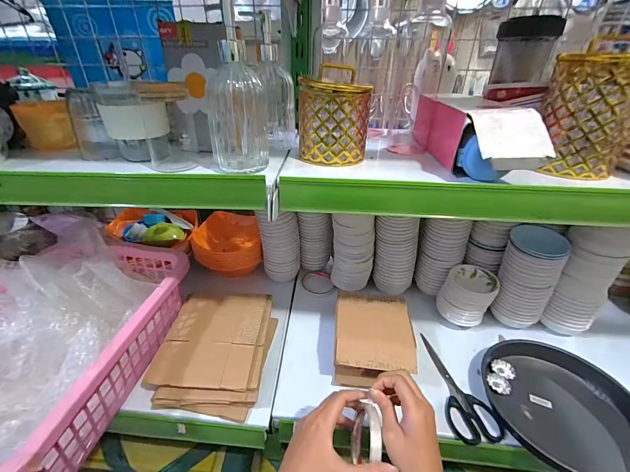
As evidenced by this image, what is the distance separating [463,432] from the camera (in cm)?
47.2

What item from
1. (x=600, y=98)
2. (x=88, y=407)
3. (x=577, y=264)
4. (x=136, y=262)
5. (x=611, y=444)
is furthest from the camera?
(x=136, y=262)

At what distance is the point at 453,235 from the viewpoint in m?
0.63

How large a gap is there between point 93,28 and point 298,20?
0.45 m

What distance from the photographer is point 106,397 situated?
1.389 feet

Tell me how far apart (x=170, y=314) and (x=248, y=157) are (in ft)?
1.19

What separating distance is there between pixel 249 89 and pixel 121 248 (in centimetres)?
45.5

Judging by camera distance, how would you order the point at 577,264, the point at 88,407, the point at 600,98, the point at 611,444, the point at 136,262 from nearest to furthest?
the point at 600,98, the point at 88,407, the point at 611,444, the point at 577,264, the point at 136,262

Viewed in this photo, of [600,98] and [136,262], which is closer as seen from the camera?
[600,98]

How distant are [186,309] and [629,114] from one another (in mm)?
726

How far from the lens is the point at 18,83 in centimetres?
52.7

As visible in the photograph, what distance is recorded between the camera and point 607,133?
364 millimetres

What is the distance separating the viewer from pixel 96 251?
0.59 meters

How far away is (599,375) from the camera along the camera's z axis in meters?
0.51

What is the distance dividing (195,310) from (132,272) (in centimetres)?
17.1

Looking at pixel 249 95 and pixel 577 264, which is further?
pixel 577 264

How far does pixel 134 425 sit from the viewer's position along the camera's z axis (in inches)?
18.81

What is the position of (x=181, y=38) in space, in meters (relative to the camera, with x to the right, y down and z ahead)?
(-0.184, -0.272, 0.390)

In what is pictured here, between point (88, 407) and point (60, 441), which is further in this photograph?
point (88, 407)

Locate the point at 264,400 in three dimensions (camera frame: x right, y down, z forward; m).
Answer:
(-0.086, 0.274, 0.499)

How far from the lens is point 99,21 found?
593mm

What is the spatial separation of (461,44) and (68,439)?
2788 millimetres

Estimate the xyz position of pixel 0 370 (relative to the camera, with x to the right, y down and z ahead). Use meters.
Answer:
(-0.480, 0.205, 0.434)
